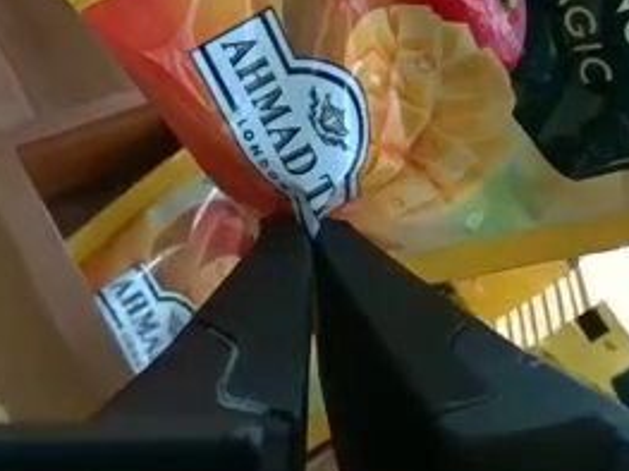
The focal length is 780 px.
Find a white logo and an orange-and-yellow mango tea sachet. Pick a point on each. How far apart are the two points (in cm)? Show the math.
White logo: at (288, 96), depth: about 11.0 cm
Orange-and-yellow mango tea sachet: at (426, 27), depth: about 11.0 cm
Offset in the image plane: about 2.2 cm
Depth offset = 11.0 - 11.0 = 0.0 cm
Distance = sqrt(offset in the image plane^2 + depth offset^2) = sqrt(2.2^2 + 0.0^2) = 2.2 cm
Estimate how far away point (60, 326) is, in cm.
12.5
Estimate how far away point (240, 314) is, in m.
0.076
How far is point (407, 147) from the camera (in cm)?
11.3
